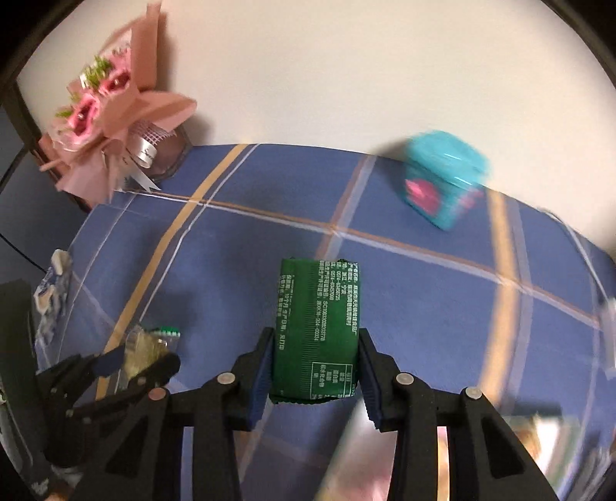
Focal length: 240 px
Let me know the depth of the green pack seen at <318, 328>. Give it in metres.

approx. 0.108 m

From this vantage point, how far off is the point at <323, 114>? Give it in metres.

approx. 0.292 m

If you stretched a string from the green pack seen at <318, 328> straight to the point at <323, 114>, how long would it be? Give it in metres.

approx. 0.317 m

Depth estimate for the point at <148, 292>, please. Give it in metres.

approx. 0.262 m

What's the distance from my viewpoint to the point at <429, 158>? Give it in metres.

approx. 0.193 m

